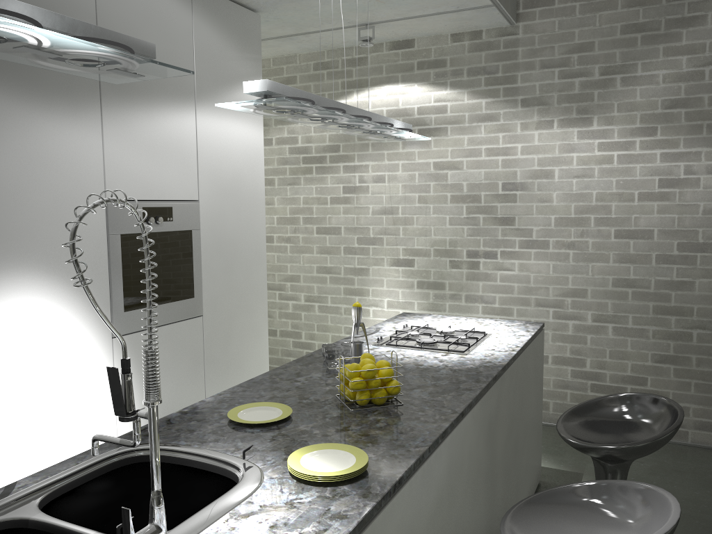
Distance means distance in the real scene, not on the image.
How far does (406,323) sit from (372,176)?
1.99 meters

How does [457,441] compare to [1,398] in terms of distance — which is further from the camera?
[1,398]

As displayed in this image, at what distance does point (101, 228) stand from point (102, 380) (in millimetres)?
764

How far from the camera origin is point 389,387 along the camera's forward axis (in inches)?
85.8

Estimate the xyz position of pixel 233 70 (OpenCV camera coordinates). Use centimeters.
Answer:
(-78, -126, 396)

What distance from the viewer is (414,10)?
4193 millimetres

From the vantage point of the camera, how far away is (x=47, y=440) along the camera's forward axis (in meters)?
2.83

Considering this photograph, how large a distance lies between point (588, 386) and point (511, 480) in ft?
6.23

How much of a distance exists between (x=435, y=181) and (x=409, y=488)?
3.52m

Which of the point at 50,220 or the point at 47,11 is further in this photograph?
the point at 50,220

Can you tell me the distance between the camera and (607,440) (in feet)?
7.53

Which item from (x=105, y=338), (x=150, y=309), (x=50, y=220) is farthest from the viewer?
(x=105, y=338)

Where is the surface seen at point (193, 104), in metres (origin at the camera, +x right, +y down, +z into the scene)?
(-0.96, -0.96, 3.63)

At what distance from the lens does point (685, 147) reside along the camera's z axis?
4.13m

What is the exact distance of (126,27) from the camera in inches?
124

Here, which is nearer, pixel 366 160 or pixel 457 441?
pixel 457 441

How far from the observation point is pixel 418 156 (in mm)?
4957

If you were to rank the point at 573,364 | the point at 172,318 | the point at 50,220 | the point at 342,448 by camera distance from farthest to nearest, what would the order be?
1. the point at 573,364
2. the point at 172,318
3. the point at 50,220
4. the point at 342,448

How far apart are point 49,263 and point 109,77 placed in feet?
4.68

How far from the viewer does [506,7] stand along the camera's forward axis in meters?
4.23

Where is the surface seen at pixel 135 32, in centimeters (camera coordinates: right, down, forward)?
(-115, -122, 322)

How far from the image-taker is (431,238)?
4.98 m

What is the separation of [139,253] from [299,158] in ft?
7.96
